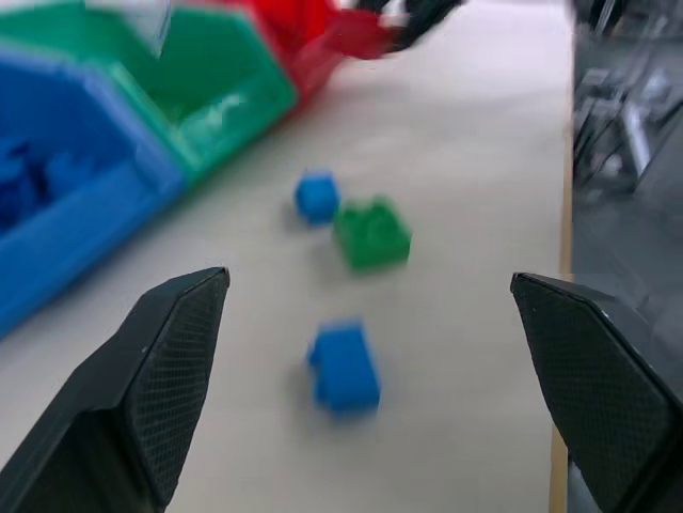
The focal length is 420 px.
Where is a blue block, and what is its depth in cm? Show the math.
Location: (347, 379)
Edge pixels: (336, 326), (351, 412)
Size in the image = √((351 − 336)² + (412 − 326)²) = 87 px
Physical size ≈ 3.4 cm
Distance from the camera = focal length × physical size ÷ size in the image = 420 × 3.4 ÷ 87 = 16.4 cm
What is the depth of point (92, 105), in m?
0.203
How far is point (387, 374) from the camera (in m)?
0.175
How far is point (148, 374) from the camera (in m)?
0.062
